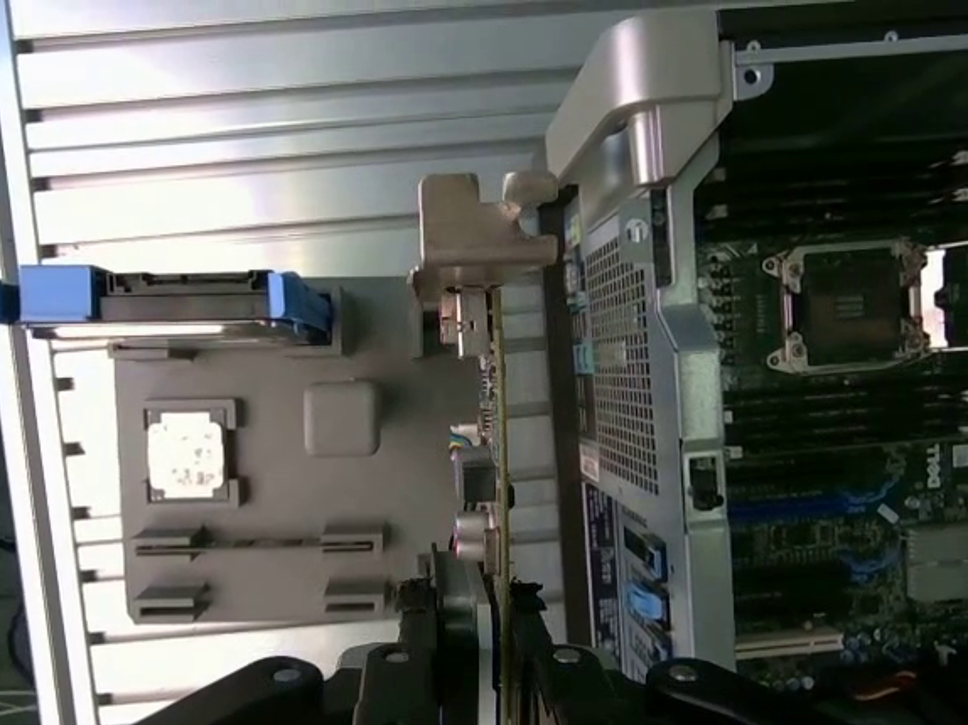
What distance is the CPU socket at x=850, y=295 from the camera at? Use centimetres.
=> It's about 38.6 centimetres away.
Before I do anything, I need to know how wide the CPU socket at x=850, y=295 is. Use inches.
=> Just about 3.2 inches.
